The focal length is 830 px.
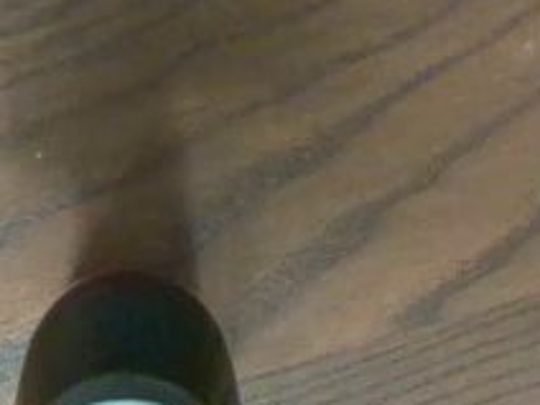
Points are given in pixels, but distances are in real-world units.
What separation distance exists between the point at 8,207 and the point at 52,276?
0.018 meters

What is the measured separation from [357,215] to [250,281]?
2.9 cm

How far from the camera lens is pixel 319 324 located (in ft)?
0.627

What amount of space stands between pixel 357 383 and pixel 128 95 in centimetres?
8.3

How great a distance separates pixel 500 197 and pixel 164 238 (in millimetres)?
78

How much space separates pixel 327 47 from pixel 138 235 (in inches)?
2.41

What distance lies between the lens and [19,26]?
181mm

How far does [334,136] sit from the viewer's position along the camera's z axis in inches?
7.60

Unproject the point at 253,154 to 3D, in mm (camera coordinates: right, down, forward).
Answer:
(-4, -11, 190)

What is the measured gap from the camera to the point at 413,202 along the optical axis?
196 mm

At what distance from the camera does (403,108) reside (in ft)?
0.643

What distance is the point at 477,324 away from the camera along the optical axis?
197mm

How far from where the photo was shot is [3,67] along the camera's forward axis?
181 mm

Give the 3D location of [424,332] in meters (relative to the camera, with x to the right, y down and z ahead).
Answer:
(0.034, 0.029, 0.195)

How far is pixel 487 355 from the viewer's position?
198 millimetres

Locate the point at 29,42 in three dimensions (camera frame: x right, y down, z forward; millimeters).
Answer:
(-55, -36, 182)

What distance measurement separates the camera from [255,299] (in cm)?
18.9

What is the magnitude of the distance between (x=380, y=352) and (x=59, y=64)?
0.321 feet
